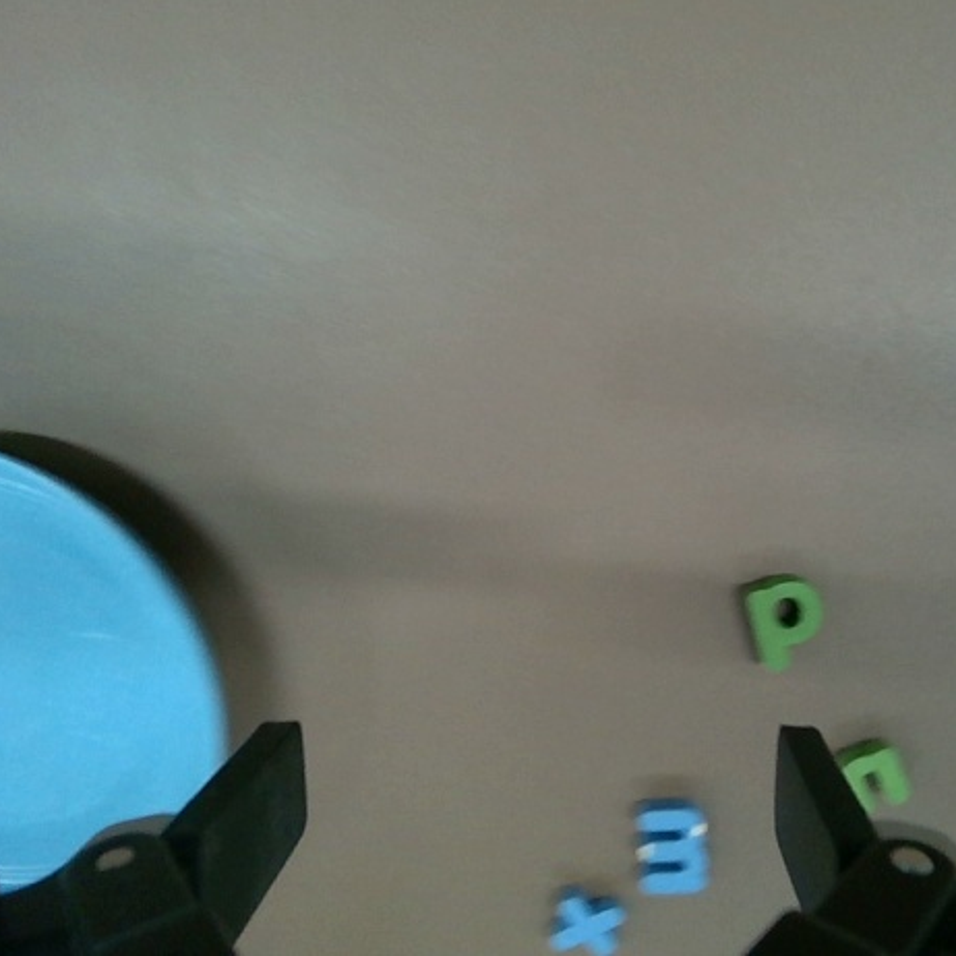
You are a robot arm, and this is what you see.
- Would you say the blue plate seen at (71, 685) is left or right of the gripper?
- Left
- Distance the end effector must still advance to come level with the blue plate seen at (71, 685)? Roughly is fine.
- 0.13 m
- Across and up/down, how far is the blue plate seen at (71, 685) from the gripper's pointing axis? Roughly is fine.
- Left: 0.18 m, down: 0.03 m
